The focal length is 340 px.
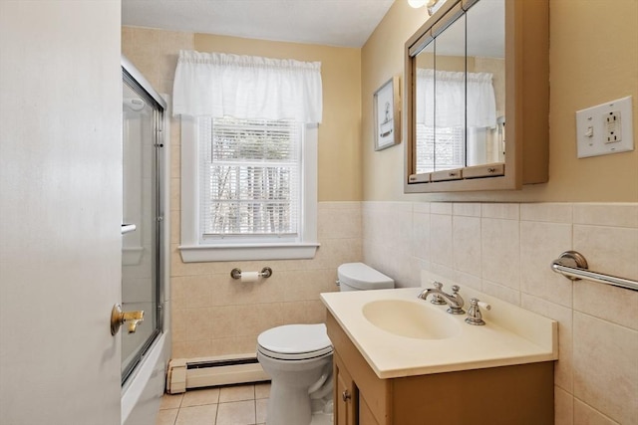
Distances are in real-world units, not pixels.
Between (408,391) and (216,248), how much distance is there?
171 centimetres

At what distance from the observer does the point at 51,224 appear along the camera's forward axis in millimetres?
519

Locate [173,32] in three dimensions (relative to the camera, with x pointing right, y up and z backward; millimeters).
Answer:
(-968, 1204, -2250)

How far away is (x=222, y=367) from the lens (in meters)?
2.26

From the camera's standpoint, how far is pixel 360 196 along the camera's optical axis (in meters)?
2.52

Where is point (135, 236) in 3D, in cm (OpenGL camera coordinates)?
(-102, -13, -187)

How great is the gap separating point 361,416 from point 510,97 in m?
1.08

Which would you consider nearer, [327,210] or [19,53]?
[19,53]

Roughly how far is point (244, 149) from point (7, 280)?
2028mm

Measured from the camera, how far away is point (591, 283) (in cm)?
83

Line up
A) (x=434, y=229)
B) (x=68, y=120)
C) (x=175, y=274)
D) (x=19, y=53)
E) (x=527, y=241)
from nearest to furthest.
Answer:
(x=19, y=53)
(x=68, y=120)
(x=527, y=241)
(x=434, y=229)
(x=175, y=274)

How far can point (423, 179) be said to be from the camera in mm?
1408

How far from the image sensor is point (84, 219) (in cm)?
63

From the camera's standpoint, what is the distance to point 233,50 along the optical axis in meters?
2.33

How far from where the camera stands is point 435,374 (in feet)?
2.83

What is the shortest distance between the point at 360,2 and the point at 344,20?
7.8 inches

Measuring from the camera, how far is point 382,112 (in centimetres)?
206

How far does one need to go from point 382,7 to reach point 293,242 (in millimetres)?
1607

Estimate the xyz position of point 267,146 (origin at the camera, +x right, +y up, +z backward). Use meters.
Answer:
(-0.37, 0.47, -2.41)

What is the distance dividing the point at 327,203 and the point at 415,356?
165 centimetres

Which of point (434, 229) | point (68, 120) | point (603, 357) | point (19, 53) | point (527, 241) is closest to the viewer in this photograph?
point (19, 53)

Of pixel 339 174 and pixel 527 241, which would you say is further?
pixel 339 174

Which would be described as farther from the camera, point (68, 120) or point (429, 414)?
point (429, 414)
